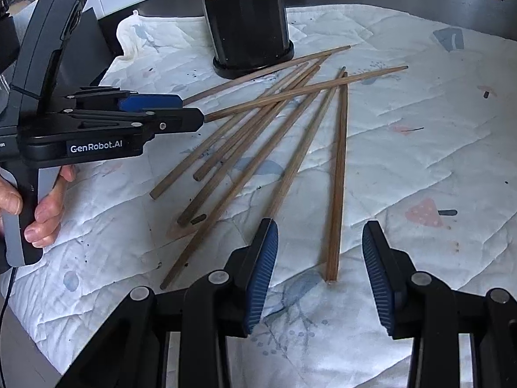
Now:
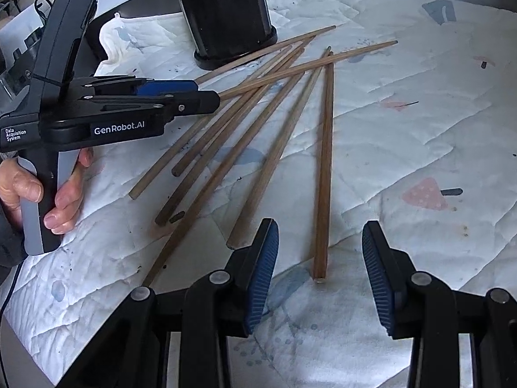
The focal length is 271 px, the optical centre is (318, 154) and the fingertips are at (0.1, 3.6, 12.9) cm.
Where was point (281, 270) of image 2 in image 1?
[295, 272]
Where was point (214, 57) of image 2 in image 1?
[233, 67]
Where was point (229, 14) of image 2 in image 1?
[251, 27]
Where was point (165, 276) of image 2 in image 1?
[186, 273]
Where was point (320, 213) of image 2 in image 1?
[333, 224]
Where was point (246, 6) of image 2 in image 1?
[267, 20]
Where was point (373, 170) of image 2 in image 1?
[380, 189]
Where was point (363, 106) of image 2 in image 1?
[374, 128]
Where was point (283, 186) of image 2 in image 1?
[299, 198]
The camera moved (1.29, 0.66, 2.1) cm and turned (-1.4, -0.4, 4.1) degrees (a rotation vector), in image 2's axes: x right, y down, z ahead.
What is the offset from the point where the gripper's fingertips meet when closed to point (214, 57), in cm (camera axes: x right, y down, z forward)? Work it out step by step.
Same point in image 1: (233, 67)
Lens distortion: too large to triangulate
Depth ≈ 29.4 cm
Right of the camera ≈ -12.5 cm
Down from the camera ≈ -11.6 cm
Offset = (right, down, depth) - fingertips = (-12.5, -11.6, 29.4) - (0.1, 3.6, 12.9) = (-12.6, -15.2, 16.5) cm
Between the fingers? no
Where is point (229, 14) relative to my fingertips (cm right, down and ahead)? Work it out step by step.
Same point in image 1: (251, 27)
Lens distortion: too large to triangulate
Depth ≈ 25.7 cm
Right of the camera ≈ -9.8 cm
Down from the camera ≈ -15.4 cm
Offset = (right, down, depth) - fingertips = (-9.8, -15.4, 25.7) - (0.1, 3.6, 12.9) = (-9.9, -19.0, 12.8) cm
Between the fingers? no
